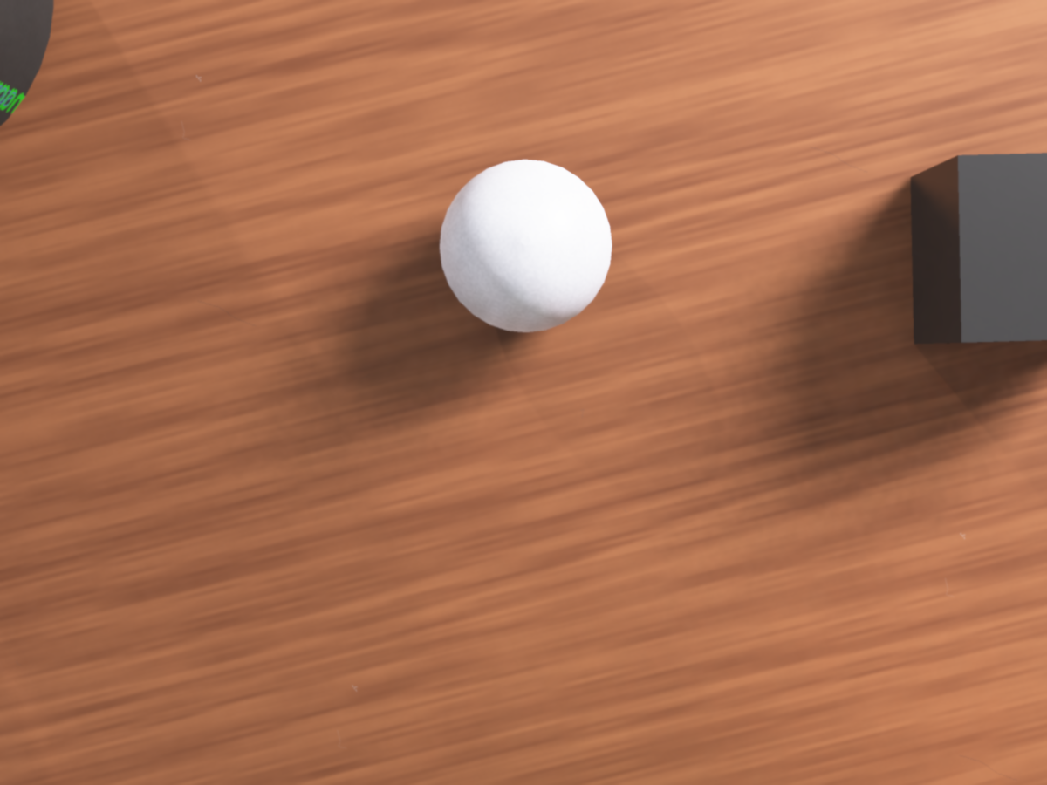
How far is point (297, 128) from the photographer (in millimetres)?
373

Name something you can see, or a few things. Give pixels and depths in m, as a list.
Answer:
- ball (525, 246): 0.334 m

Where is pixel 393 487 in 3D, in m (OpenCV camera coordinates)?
(-0.032, 0.023, 0.375)

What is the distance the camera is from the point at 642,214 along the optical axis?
14.71 inches

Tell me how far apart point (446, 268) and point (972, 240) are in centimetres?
11.7

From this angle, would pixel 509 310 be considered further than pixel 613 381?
No

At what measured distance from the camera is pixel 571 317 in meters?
0.351

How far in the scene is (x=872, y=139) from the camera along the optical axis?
37.3cm

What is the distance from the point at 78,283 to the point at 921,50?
21.5 centimetres

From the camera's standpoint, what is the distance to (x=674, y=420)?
37.5 centimetres

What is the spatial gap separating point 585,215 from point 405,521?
90 millimetres

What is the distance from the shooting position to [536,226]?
33.4 centimetres

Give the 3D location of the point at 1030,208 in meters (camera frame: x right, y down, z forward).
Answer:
(0.111, -0.040, 0.333)

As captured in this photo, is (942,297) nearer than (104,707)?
Yes

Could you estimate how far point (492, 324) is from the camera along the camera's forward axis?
0.351 metres

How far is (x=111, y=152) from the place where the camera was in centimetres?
37.3

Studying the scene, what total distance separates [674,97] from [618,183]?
0.082 feet
